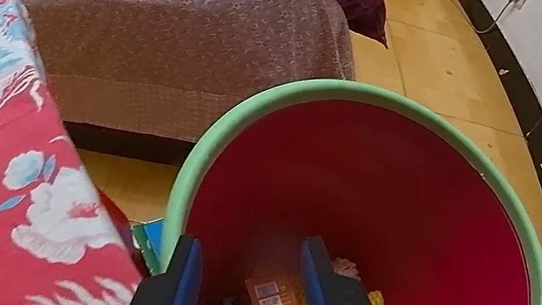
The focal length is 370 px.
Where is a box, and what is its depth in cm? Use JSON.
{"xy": [268, 301], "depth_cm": 34.1}
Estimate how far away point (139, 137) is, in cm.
72.2
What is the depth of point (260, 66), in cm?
55.2
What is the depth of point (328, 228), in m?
0.356
